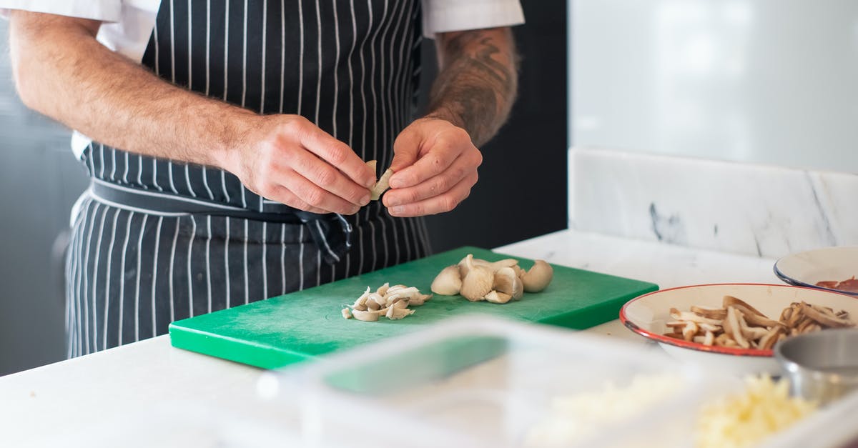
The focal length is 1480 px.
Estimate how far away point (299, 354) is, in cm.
126.9
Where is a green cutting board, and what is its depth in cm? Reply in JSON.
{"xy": [334, 333], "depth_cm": 131.8}
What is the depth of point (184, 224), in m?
1.540
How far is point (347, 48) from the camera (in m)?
1.592
